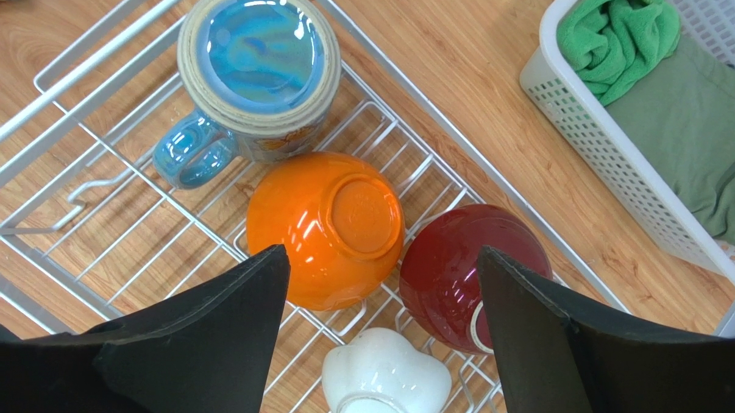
[request] Which side edge of the frame is the light-blue mug farthest from: left or right?
[reply] Right.
[request] If the camera were level and pointing due south, would the light-blue mug be toward the east or west?
[reply] East.
